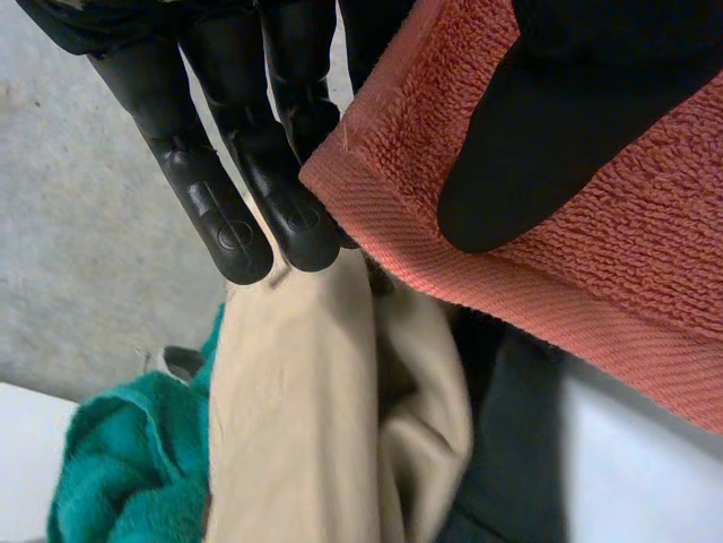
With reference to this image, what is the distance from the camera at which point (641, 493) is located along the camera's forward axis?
0.407 ft

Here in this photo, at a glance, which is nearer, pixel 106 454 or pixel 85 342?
pixel 106 454

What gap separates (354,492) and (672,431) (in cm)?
9.1

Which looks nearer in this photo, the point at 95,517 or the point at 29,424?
the point at 95,517

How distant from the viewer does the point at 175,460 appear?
24.7cm

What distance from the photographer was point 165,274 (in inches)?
21.72

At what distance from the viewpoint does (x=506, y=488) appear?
0.128m

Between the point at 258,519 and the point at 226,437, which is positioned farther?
the point at 226,437

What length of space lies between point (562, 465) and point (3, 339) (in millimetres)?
627

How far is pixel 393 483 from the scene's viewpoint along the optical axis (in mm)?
115

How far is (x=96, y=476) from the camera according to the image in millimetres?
232

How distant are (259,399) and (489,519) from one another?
83 mm

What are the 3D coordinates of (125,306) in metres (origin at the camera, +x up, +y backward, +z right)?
(-0.038, -0.550, -0.295)

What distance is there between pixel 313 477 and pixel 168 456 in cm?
16.5

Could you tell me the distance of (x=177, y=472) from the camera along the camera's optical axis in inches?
9.61

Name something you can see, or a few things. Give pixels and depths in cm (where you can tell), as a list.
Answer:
- green cloth (124, 464): 24.0 cm
- towel (633, 260)

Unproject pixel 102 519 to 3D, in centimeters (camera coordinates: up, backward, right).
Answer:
(-12.1, -21.8, -12.9)

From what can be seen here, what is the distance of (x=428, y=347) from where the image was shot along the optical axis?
0.453ft
